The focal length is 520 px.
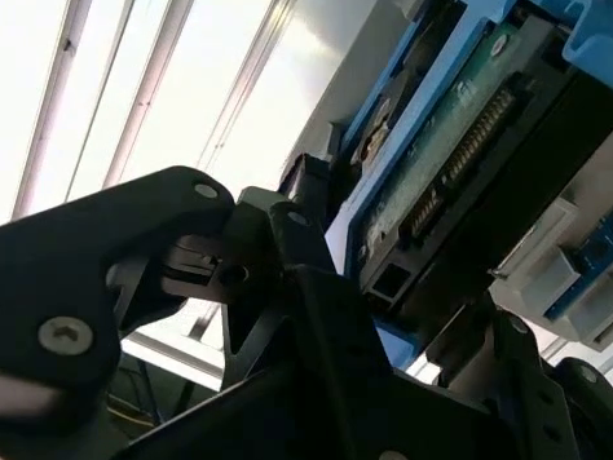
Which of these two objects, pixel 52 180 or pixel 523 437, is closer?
pixel 523 437

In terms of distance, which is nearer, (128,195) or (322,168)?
(128,195)

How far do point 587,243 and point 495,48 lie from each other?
0.19 m

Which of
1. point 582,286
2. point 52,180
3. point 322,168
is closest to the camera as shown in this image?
point 322,168

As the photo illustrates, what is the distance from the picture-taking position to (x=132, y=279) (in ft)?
0.29

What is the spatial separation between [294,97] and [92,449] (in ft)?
0.69

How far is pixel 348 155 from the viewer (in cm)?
19.6

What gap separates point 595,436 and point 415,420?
0.05 m

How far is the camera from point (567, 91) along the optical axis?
88mm

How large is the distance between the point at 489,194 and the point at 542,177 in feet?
0.03

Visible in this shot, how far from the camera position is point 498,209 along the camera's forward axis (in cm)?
10.1

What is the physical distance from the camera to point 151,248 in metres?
0.09

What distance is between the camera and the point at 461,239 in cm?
10.5

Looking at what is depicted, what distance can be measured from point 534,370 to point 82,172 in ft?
0.85

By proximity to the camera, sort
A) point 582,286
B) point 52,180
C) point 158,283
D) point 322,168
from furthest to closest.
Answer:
point 52,180 → point 582,286 → point 322,168 → point 158,283

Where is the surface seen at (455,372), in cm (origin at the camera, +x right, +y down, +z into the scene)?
(3.4, 3.3, 11.4)

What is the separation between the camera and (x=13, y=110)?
0.27m

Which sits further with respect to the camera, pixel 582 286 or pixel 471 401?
pixel 582 286

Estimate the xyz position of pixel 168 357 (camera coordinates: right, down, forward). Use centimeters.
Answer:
(-9.1, 8.5, 34.6)

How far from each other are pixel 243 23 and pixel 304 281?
18.3 cm

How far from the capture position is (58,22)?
0.25 m

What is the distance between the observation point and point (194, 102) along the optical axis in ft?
0.85

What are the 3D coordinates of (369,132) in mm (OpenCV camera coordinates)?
(23, -35, 185)
